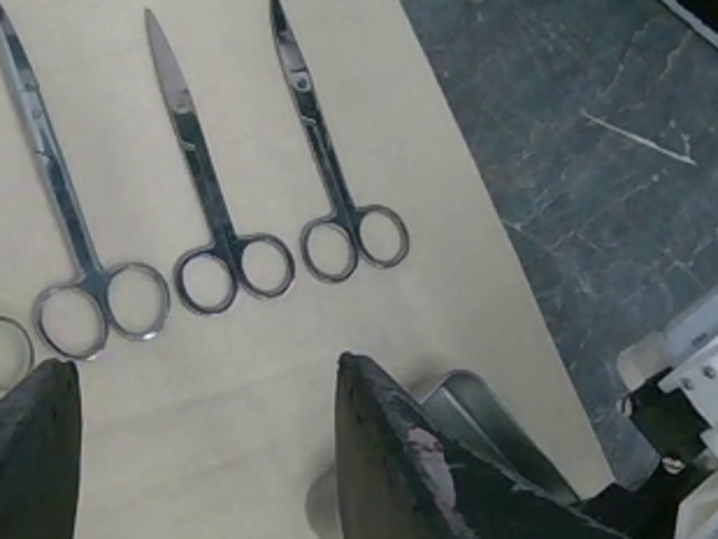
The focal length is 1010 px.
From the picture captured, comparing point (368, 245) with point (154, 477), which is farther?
point (368, 245)

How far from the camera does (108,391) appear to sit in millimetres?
379

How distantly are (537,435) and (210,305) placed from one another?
0.157 meters

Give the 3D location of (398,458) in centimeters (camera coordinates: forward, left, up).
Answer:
(10.3, -0.4, -1.9)

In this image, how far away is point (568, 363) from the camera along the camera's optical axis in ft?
1.563

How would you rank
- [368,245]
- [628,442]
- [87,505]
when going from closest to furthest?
[87,505], [368,245], [628,442]

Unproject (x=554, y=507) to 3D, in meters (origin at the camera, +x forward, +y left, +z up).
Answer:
(0.096, -0.018, -0.022)

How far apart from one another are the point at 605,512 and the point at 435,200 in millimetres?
181

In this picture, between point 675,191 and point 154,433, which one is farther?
point 675,191

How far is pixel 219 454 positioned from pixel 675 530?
169mm

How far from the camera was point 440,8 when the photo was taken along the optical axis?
0.496 metres

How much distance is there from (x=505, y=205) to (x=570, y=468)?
12.2 centimetres

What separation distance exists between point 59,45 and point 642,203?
0.292 meters

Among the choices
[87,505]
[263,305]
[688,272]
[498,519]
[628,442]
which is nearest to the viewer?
[498,519]

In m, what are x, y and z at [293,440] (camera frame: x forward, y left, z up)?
(0.407, 0.028, -0.069)

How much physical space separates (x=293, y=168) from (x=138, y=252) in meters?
0.081

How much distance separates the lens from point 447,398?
17.02 inches

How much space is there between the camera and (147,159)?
0.410m

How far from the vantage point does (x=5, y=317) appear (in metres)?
0.368

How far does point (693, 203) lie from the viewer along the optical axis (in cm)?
53.2

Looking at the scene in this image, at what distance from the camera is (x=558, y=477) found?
1.454ft

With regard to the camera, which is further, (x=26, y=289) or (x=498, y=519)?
(x=26, y=289)

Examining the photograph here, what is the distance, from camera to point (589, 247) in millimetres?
498
